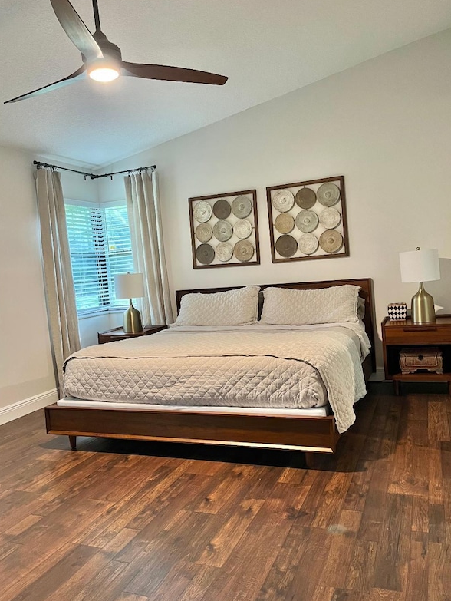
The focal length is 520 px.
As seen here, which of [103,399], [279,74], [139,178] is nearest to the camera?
[103,399]

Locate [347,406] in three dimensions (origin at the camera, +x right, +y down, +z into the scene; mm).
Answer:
(722, 628, 3119)

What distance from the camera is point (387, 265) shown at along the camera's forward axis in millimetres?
4832

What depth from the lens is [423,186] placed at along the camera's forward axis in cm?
465

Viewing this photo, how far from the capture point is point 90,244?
5.98m

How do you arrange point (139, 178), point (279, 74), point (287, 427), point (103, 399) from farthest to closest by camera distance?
point (139, 178)
point (279, 74)
point (103, 399)
point (287, 427)

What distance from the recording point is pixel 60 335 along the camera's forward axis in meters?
5.14

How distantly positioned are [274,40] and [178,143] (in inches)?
76.5

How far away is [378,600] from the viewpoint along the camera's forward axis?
5.95 feet

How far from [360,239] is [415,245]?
0.48 m

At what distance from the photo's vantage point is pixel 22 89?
3733 mm

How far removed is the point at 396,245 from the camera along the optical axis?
15.7ft

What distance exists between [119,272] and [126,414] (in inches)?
116

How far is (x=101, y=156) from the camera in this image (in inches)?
225

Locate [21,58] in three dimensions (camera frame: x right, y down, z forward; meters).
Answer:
(-1.32, -1.57, 3.34)

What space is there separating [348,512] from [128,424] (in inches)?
63.1

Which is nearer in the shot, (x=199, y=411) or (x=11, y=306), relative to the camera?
(x=199, y=411)

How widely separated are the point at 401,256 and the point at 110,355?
2483mm

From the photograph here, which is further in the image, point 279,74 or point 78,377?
point 279,74

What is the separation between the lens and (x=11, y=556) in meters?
2.32

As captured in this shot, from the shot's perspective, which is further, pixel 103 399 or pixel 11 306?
pixel 11 306

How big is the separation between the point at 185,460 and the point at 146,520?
761mm

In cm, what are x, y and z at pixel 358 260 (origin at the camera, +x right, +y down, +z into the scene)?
(126, -38, 493)
